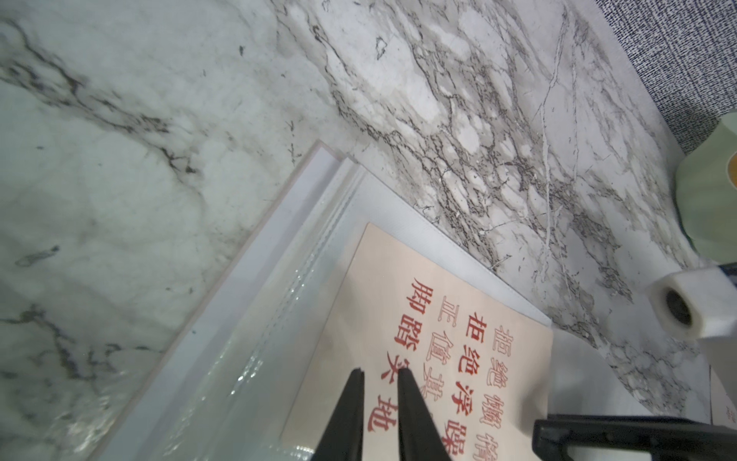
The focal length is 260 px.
**Which is at a greater distance from the camera, the spot at <92, 261> or the spot at <676, 248>? Answer in a sentence.**
The spot at <676, 248> is further.

**Using depth, how far is the spot at <534, 151> from the spot at <92, 261>? [centimeters] No need to be exact. Tell me briefly.**
29 centimetres

**Let me know how far beyond the spot at <87, 325> the spot at <534, 151> sits along the viewing direction. [centimeters] No need to be exact. Answer in a sentence.**
I'd say 14 centimetres.

**Taking depth into account, what's the distance between the spot at <405, 61> and the spot at <676, 248>? [centimeters] No need to be exact. Tell me briefly.**
Around 44 centimetres, point to point.

